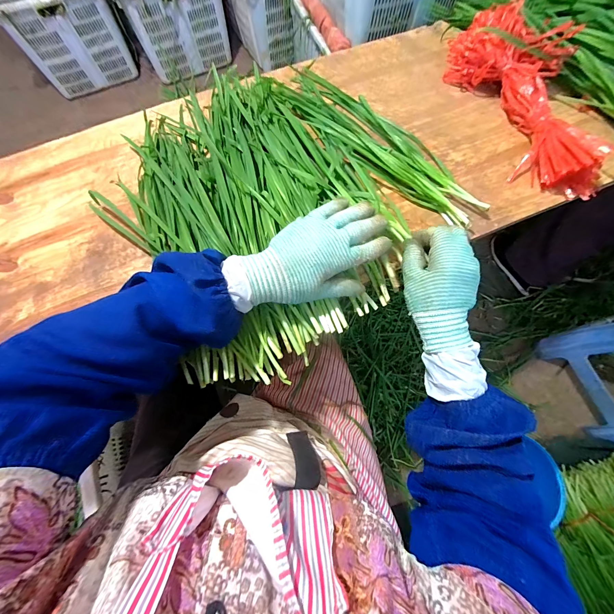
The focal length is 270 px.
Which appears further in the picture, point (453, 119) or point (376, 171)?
point (453, 119)

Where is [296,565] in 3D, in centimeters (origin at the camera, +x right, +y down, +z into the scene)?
(-0.8, 19.1, 20.1)

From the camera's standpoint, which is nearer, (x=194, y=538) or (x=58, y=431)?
(x=58, y=431)

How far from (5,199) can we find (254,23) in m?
1.338

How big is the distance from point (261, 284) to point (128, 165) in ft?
1.144

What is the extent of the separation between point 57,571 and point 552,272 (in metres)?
1.192

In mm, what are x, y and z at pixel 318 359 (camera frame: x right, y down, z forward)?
(21, 98, 512)

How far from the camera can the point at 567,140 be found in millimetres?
374

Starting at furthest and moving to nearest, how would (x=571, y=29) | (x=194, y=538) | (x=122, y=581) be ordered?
1. (x=571, y=29)
2. (x=194, y=538)
3. (x=122, y=581)

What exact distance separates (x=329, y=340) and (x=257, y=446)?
24.7 centimetres

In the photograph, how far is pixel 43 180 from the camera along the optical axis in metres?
0.437

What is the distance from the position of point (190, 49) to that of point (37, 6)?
0.557 meters

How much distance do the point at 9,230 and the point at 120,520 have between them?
0.454 metres

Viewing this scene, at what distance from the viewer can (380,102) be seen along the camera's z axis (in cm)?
46.9

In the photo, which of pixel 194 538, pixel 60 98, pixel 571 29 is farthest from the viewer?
pixel 60 98

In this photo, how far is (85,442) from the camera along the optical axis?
0.681 ft

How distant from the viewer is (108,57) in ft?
4.198

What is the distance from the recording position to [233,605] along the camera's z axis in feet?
0.596

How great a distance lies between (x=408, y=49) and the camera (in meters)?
0.514

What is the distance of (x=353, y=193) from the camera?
344 mm

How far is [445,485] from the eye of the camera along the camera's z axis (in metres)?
0.282

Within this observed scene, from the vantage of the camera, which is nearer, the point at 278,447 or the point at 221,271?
the point at 221,271

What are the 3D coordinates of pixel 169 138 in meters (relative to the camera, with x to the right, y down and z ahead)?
(-0.222, -0.271, 0.437)
